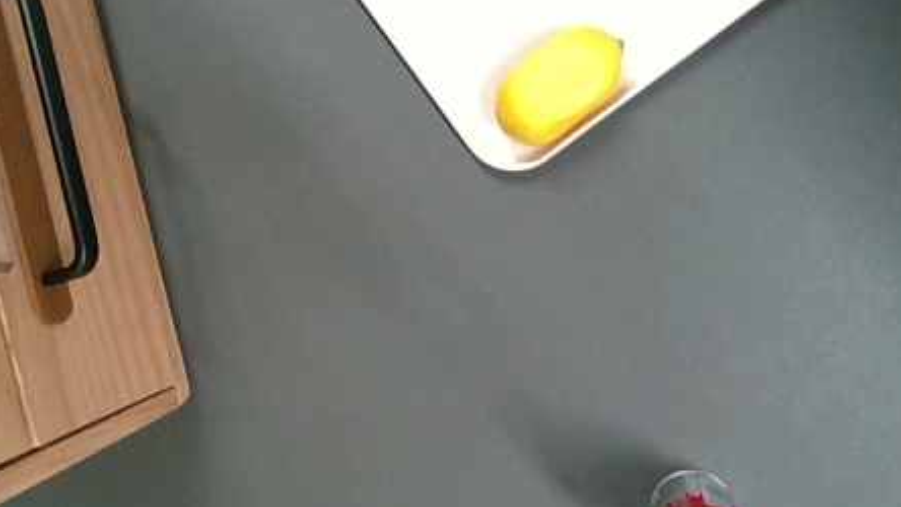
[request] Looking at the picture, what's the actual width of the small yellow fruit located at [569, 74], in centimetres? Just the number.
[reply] 5.0
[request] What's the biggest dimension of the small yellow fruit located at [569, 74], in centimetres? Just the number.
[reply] 8.0
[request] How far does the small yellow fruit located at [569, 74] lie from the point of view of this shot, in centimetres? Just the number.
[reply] 43.7
